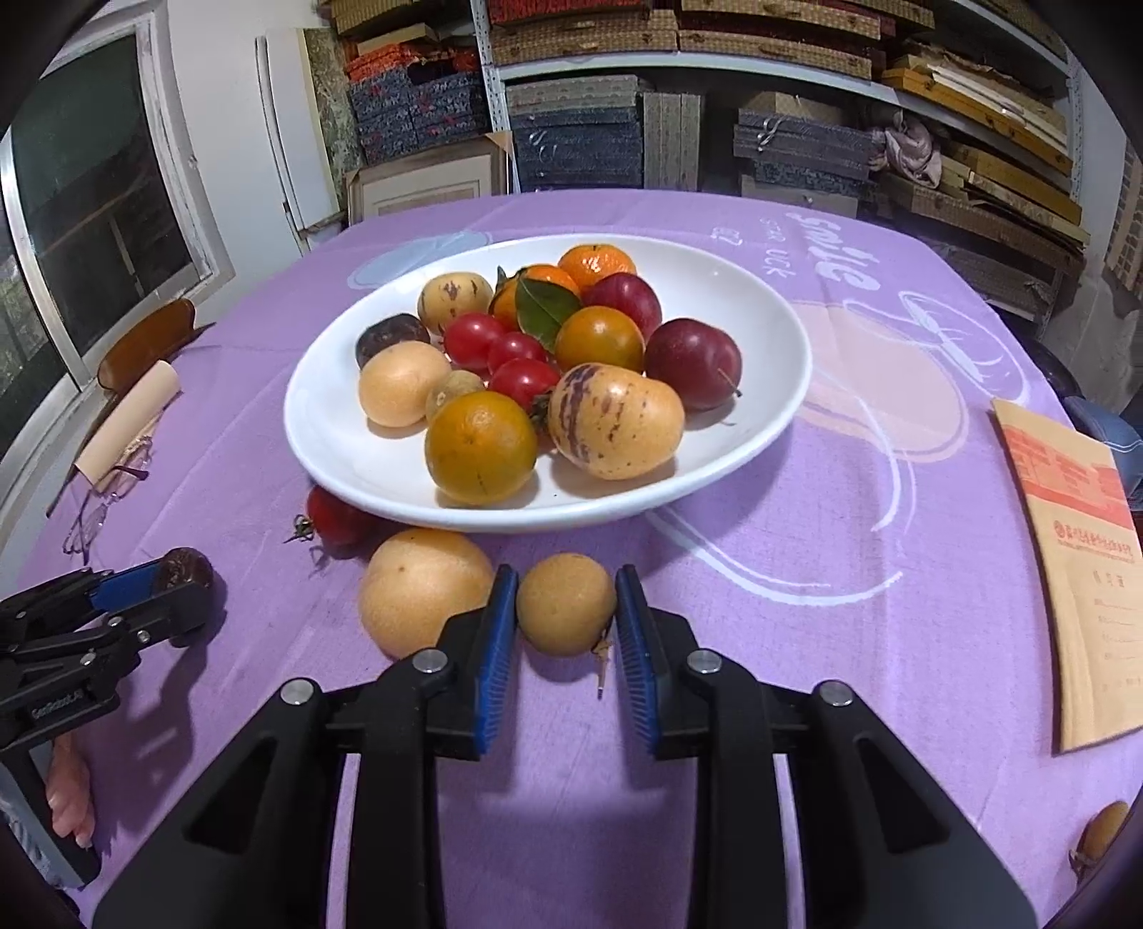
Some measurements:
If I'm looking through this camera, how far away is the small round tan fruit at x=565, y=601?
10.9 cm
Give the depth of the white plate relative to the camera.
25.4 cm
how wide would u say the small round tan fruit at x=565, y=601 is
2.5 cm
